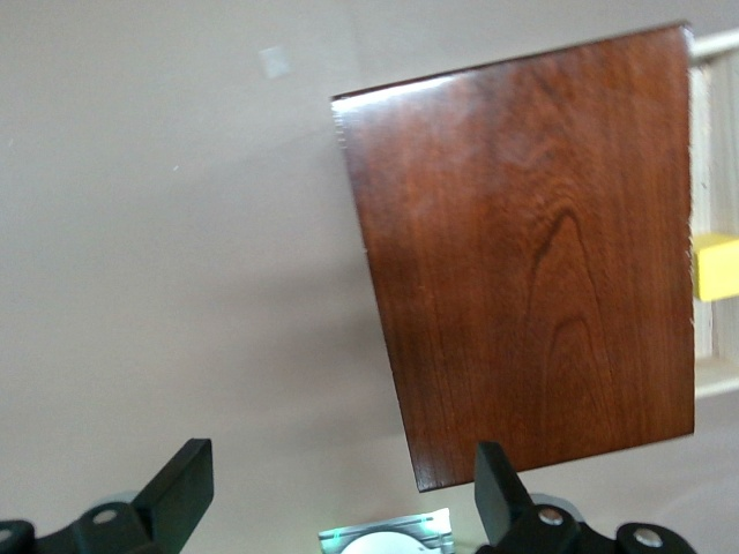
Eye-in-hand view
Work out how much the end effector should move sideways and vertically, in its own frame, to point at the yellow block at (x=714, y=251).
0.317 meters right / 0.069 meters up

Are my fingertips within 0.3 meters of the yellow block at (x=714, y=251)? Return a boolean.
false

